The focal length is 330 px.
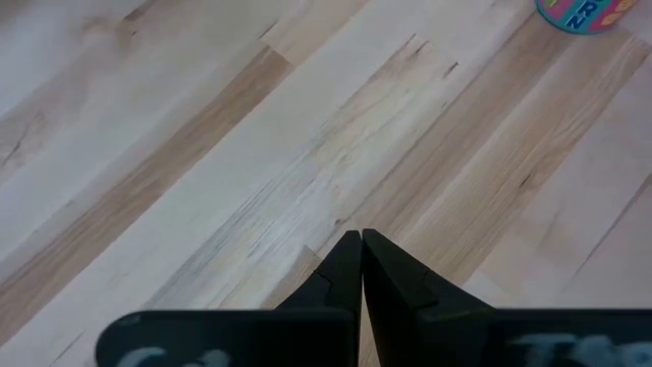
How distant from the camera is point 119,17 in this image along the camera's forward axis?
0.256 m

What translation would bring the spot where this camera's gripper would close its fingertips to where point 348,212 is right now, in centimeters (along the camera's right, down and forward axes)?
(0.3, -0.3, 9.9)

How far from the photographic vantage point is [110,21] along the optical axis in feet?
0.838

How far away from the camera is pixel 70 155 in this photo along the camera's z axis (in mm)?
226

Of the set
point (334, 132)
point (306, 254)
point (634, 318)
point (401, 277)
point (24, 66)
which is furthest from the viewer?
point (24, 66)

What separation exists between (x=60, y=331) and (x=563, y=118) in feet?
1.133

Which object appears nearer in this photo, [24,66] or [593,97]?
[593,97]

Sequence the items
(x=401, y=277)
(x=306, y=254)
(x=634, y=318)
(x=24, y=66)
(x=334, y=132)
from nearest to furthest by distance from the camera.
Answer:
(x=634, y=318), (x=401, y=277), (x=306, y=254), (x=334, y=132), (x=24, y=66)

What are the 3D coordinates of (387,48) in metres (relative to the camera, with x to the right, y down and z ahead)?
(0.043, -0.101, 0.239)

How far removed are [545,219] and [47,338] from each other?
310 millimetres

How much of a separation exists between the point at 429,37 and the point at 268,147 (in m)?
0.142

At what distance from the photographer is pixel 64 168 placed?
8.81 inches

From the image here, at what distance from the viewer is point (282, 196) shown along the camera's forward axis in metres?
0.213

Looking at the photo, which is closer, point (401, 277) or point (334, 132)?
point (401, 277)

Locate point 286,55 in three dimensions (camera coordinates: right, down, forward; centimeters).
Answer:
(-3.1, -9.6, 24.1)

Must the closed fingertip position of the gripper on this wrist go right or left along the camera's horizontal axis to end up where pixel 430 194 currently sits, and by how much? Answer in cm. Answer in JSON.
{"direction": "right", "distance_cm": 5.4}

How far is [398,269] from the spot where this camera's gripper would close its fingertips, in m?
0.035

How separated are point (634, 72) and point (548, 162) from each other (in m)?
0.094

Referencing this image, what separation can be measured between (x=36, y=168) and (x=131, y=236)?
0.291 ft

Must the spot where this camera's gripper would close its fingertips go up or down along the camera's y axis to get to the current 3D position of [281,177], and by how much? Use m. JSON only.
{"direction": "up", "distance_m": 0.025}

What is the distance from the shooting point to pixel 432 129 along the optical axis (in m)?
0.221

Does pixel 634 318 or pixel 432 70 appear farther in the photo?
pixel 432 70

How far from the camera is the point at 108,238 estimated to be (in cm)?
21.0

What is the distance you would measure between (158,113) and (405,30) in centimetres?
18.9

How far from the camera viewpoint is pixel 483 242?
20.0 cm

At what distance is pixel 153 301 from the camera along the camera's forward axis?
198 mm

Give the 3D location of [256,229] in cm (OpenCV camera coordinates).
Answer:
(-4.6, 2.7, 20.8)
